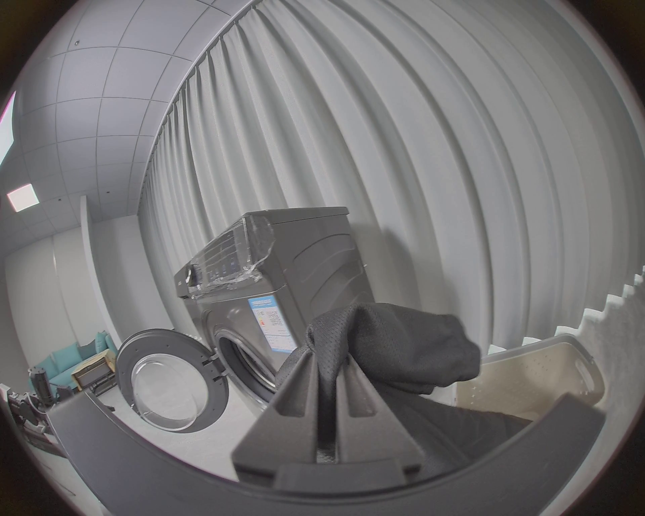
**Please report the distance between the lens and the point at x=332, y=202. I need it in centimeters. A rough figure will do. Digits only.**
73

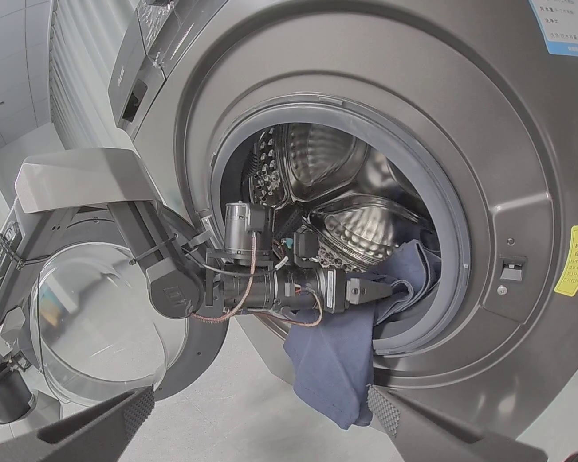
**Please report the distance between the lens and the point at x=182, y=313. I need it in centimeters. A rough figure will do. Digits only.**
22

